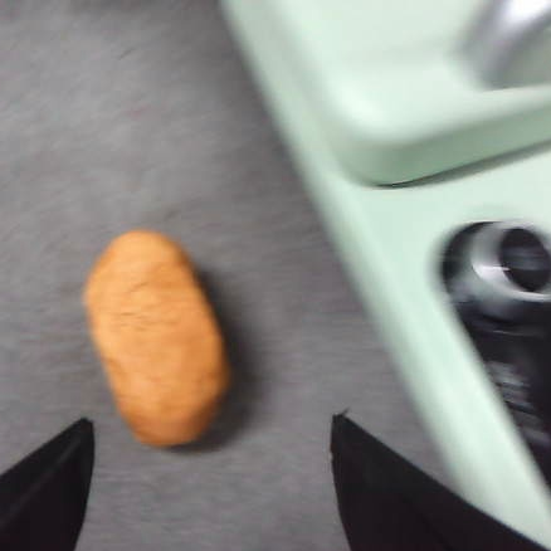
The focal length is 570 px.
[request] If you subtract the horizontal image position of the lid from that of the silver handle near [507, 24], measured from the left edge, is the result positive?
[reply] yes
[request] The lid is not as close as the silver handle to which side edge of the photo, right or left?
[reply] right
